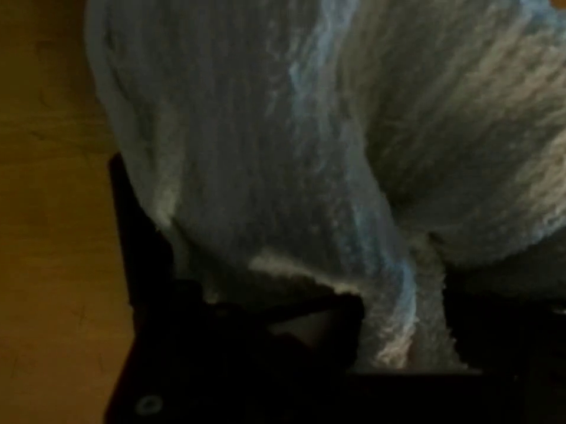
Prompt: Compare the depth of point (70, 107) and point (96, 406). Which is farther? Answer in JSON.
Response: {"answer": "point (96, 406)"}

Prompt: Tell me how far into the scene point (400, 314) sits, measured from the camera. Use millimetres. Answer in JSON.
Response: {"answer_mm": 117}

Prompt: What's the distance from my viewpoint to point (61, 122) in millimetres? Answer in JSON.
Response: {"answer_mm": 258}

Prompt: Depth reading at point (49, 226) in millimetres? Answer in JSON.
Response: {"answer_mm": 278}

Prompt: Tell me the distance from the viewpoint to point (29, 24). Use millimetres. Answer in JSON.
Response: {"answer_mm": 242}

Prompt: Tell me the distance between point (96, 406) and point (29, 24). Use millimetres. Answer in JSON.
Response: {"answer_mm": 259}

